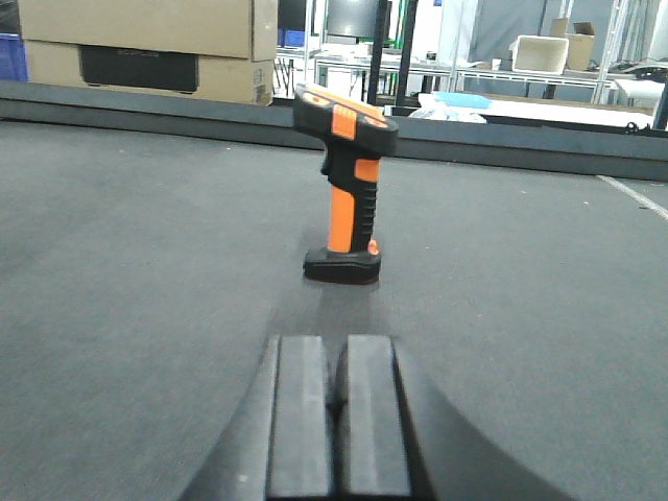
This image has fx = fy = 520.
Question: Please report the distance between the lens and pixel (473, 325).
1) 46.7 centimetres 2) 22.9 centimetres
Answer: 1

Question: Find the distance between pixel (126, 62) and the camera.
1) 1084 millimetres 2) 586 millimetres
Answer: 1

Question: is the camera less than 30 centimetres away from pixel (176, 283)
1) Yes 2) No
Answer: 2

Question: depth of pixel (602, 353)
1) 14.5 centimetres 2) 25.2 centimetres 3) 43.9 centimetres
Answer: 3

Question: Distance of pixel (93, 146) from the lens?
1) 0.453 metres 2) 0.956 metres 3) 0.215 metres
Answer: 2

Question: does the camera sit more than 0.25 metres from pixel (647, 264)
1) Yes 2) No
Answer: 1

